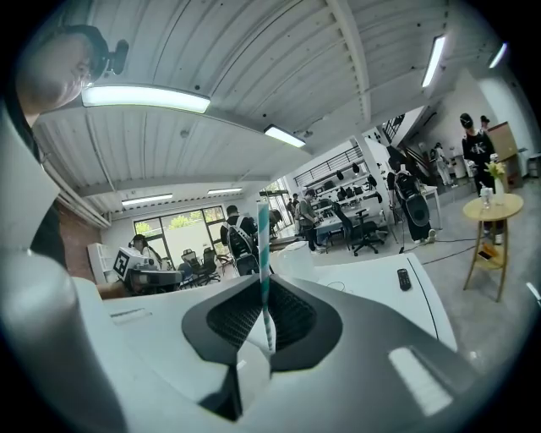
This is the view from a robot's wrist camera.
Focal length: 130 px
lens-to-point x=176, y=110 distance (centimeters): 96
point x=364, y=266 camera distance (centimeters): 60
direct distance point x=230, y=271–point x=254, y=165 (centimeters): 357
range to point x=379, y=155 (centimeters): 387
